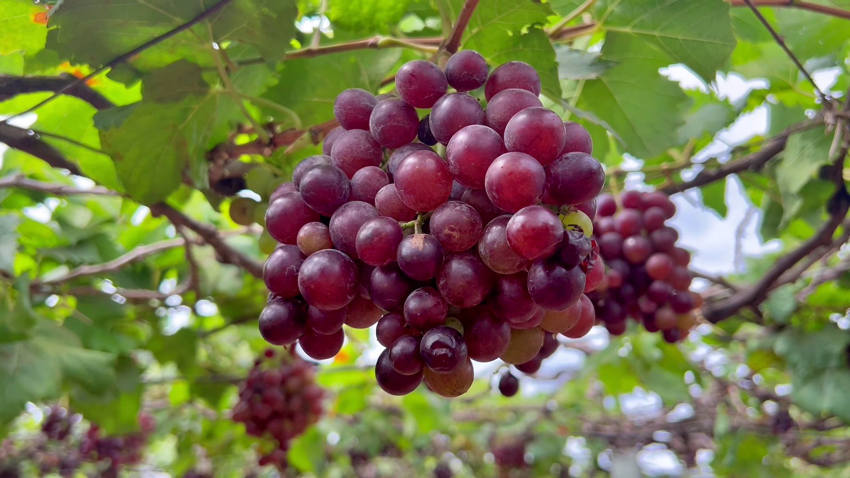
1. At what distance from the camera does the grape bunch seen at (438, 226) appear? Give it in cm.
Roughly 26.2 centimeters.
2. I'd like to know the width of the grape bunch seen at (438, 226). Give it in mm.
I'd say 145 millimeters.
